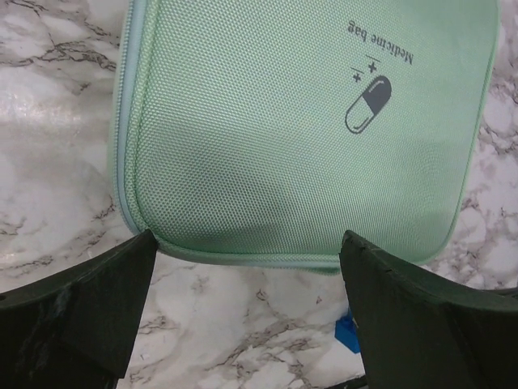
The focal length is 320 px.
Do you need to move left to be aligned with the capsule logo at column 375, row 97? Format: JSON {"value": false}
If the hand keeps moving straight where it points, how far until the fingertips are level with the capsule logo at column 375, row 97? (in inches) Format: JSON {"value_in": 3}
